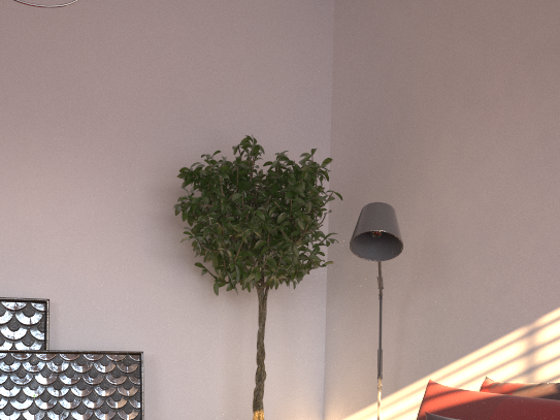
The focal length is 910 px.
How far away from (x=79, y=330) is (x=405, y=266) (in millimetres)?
1534

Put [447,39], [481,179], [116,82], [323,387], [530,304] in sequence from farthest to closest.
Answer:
[323,387]
[116,82]
[447,39]
[481,179]
[530,304]

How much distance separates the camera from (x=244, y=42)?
15.6ft

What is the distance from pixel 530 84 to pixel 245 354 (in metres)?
1.88

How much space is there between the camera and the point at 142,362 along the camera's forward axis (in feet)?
13.5

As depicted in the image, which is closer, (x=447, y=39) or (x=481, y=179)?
(x=481, y=179)

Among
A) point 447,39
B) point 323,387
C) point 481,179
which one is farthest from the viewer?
point 323,387

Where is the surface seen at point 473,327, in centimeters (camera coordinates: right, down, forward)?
(79, 48, 376)

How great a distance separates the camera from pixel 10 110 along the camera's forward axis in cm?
414

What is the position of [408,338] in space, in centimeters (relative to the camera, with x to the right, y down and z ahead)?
(58, 58, 414)

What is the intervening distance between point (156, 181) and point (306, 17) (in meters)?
1.23

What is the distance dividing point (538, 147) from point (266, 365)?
180 centimetres

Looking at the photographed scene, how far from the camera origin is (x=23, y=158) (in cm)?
414

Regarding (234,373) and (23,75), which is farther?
(234,373)

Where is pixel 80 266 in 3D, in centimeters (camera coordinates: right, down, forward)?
(-93, 26, 421)

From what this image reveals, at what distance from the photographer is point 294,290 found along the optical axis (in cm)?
473

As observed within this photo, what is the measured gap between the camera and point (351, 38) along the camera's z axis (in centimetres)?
483

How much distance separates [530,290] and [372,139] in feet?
4.38

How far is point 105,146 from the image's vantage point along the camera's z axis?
433 cm

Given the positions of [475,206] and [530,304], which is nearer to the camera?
[530,304]

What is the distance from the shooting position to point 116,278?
4286 mm

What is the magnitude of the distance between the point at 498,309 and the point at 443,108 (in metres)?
0.95

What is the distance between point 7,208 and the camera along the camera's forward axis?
4.09m
